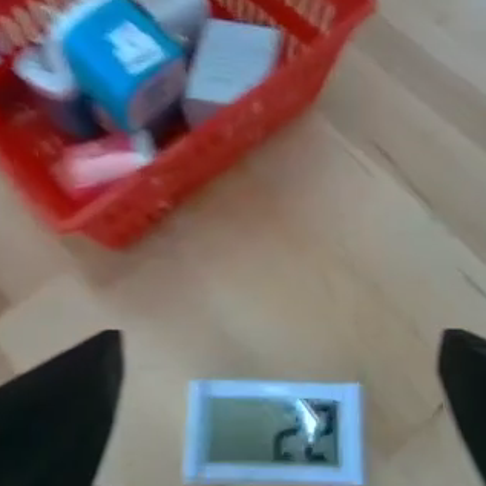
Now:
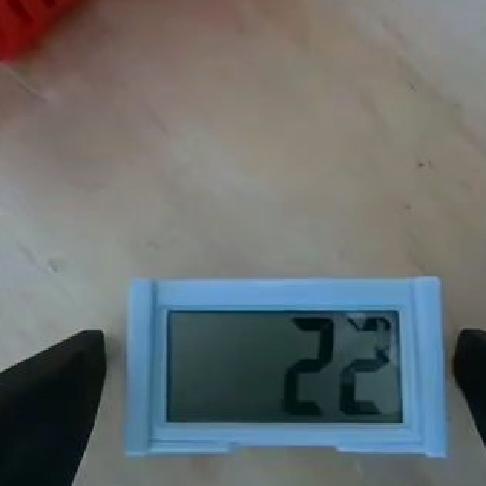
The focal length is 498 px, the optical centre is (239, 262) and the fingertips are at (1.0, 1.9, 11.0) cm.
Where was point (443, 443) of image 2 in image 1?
[362, 477]
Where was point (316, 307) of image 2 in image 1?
[293, 398]
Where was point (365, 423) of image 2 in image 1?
[319, 465]
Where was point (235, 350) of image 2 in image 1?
[247, 421]
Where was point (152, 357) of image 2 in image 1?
[200, 424]
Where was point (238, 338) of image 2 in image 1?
[249, 415]
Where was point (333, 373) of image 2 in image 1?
[302, 436]
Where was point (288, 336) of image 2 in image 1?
[277, 415]
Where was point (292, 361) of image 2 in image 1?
[279, 429]
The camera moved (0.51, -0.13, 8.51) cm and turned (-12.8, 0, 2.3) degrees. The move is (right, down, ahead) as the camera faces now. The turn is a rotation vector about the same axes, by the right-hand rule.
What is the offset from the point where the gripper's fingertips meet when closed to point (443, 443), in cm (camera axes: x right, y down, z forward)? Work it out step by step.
Same point in image 1: (362, 477)
Lens distortion: small
Corrected for the turn = (362, 477) rotated by (12.8, 0, -2.3) degrees = (360, 350)
Disparity in y = 350 - 443 = -93 px
Pixels from centre = 350 - 262 = 88 px
Depth = (focal length * move down - pixels from centre * move ahead) / disparity = (498 * (-0.13) - 88 * 8.51) / (-93) = (-64.74 - 748.88) / (-93) = -813.62 / (-93) = 8.7 cm
Right of the camera = (x - centre x) * depth / focal length = (443 - 239) * 8.7 / 498 = 3.6 cm
Down from the camera = (y - centre y) * depth / focal length = (443 - 262) * 8.7 / 498 = 3.2 cm
From the fingertips = (right, down, depth) - fingertips = (3.6, 3.2, 8.7) - (1.0, 1.9, 11.0) = (2.6, 1.3, -2.3) cm
Is that point where the fingertips would close? maybe
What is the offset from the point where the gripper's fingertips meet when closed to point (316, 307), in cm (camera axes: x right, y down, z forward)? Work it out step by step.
Same point in image 1: (293, 398)
Lens distortion: small, but there's too little parallax to triangulate reliably
Depth ≈ 9.7 cm
Right of the camera = (x - centre x) * depth / focal length = (316 - 239) * 9.7 / 498 = 1.5 cm
Down from the camera = (y - centre y) * depth / focal length = (307 - 262) * 9.7 / 498 = 0.9 cm
From the fingertips = (right, down, depth) - fingertips = (1.5, 0.9, 9.7) - (1.0, 1.9, 11.0) = (0.5, -1.0, -1.3) cm
Is that point where the fingertips would close? maybe
